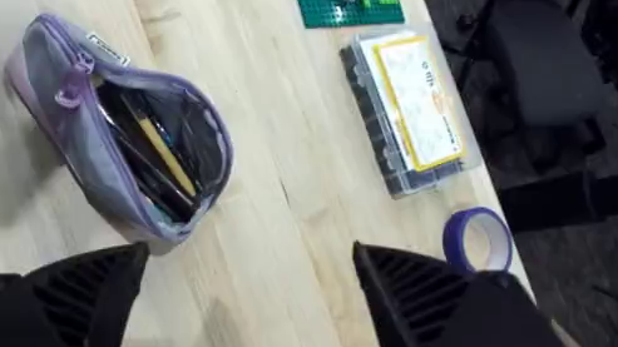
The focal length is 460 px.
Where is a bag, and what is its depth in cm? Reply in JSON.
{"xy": [60, 56], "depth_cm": 34.1}
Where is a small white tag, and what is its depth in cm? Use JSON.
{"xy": [94, 38], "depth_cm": 39.2}
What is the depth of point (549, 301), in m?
1.941
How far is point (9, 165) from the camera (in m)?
0.396
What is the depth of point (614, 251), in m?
2.175
